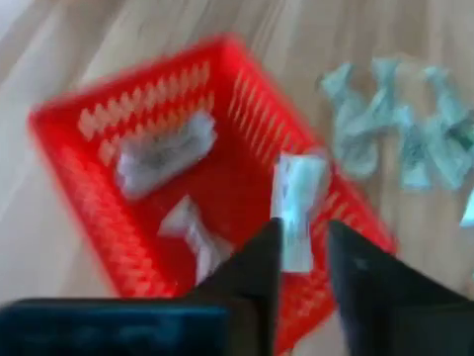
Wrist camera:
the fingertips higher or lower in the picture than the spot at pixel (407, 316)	higher
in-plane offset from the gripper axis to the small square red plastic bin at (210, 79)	53 mm to the left / 47 mm up
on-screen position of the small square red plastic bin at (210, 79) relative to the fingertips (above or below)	above
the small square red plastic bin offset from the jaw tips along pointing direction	109 mm
